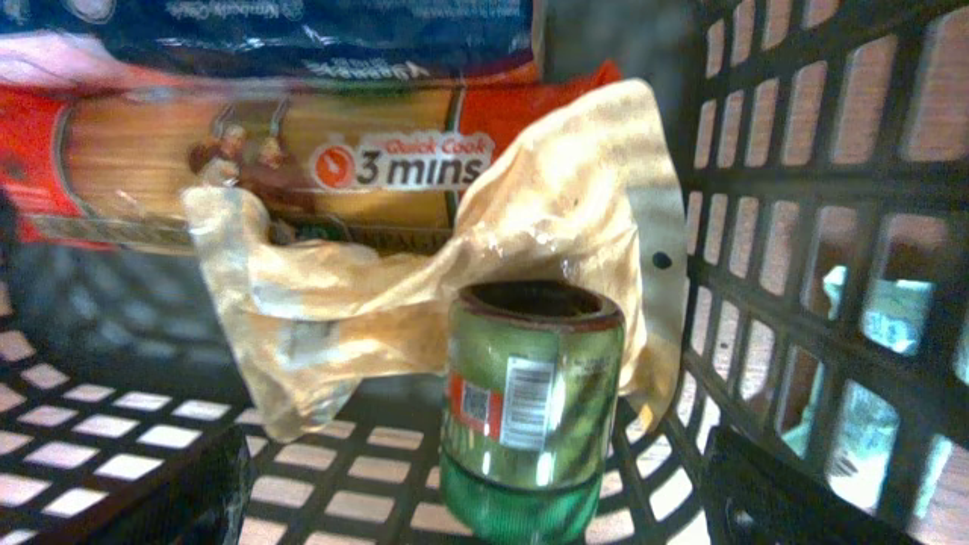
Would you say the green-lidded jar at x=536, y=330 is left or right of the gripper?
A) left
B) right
B
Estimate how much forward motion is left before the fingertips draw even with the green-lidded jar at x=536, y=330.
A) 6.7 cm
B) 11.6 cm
A
